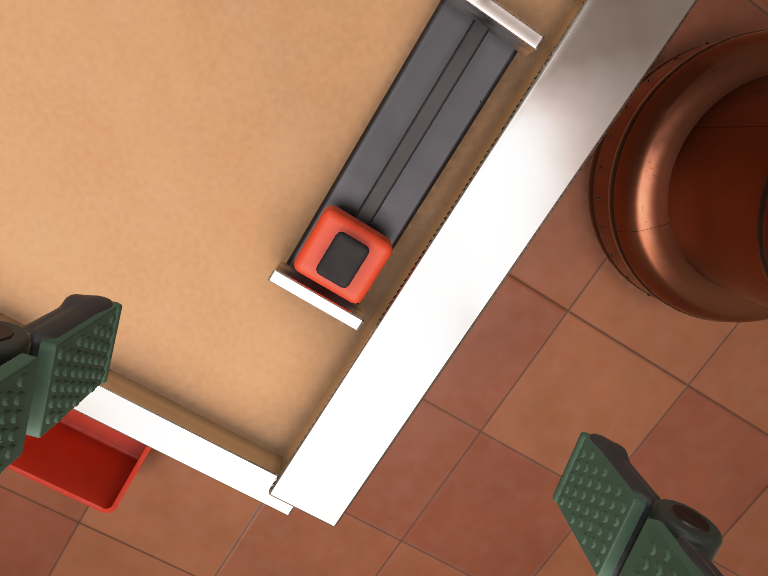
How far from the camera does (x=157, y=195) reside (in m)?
0.398

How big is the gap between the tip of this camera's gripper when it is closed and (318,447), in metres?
0.267

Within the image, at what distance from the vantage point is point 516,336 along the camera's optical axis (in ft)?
4.091

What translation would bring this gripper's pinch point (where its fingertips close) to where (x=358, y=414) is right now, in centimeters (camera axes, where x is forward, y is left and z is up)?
(24.5, 0.9, -5.7)

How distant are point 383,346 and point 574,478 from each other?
0.239 metres

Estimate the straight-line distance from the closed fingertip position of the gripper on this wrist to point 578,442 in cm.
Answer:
7.0

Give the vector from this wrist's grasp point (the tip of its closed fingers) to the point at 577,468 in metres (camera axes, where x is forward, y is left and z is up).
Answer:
(0.000, -0.067, -0.019)

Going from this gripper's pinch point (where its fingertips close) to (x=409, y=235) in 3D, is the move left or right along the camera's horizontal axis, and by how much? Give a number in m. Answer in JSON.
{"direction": "right", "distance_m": 0.028}

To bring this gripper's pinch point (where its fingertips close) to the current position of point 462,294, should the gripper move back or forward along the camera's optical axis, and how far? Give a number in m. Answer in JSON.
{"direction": "forward", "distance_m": 0.224}

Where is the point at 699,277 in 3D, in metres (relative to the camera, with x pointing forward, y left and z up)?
(1.015, -0.563, 0.019)

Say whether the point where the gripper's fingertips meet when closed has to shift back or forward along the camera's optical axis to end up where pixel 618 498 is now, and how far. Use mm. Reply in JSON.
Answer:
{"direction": "back", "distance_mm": 21}

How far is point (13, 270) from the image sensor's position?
1.339ft

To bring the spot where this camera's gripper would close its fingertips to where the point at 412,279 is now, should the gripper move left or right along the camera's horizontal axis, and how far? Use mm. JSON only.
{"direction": "right", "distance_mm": 29}

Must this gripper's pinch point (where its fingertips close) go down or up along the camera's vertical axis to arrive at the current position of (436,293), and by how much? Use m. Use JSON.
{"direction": "up", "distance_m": 0.031}

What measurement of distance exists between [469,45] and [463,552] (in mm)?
1310

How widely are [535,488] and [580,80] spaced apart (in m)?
1.185

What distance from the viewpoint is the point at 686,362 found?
4.188 feet

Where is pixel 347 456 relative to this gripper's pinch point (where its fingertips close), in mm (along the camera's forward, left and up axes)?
(254, 17, -90)

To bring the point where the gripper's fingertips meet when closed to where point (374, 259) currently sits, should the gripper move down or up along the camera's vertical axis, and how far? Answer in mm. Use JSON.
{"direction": "up", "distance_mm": 53}

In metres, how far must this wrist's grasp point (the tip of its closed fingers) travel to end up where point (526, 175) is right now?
0.253
